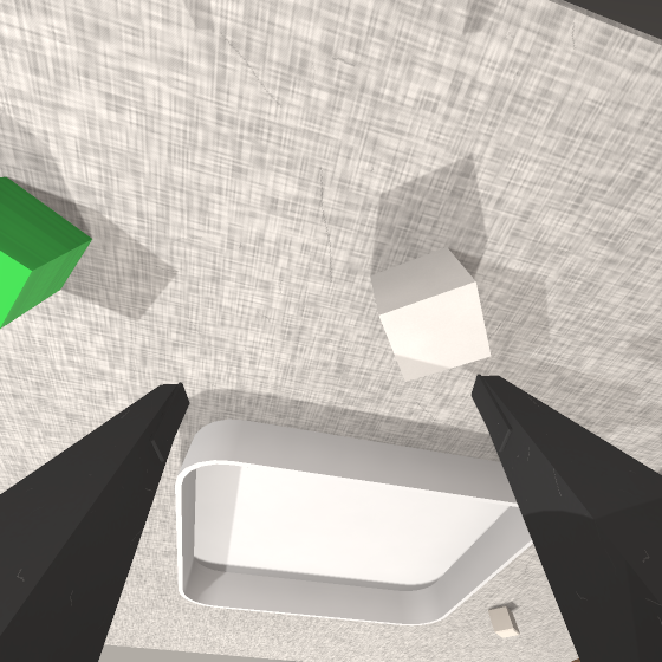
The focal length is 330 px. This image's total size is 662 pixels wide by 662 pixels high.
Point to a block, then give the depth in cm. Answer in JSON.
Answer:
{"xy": [430, 315], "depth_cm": 14.5}

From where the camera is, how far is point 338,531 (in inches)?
12.78

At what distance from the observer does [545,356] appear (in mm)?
210

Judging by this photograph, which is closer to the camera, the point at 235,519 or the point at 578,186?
the point at 578,186

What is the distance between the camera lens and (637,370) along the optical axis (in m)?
0.215

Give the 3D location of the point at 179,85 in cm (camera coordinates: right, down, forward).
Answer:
(-6.2, -10.0, 13.5)

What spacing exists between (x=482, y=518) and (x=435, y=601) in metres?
0.150

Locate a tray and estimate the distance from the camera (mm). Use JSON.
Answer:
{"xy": [338, 525], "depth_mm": 318}

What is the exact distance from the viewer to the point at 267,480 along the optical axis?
0.279m

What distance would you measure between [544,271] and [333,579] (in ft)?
1.299

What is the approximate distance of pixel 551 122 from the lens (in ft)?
0.464

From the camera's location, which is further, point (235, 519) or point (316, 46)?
point (235, 519)

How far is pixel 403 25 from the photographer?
4.92 inches

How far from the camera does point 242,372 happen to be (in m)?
0.219

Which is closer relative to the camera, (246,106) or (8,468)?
(246,106)

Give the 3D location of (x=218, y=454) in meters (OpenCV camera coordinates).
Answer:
(-0.074, 0.081, 0.218)

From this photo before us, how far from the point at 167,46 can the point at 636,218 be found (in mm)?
222

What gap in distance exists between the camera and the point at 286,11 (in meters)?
0.123

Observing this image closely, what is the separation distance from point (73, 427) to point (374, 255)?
9.95 inches
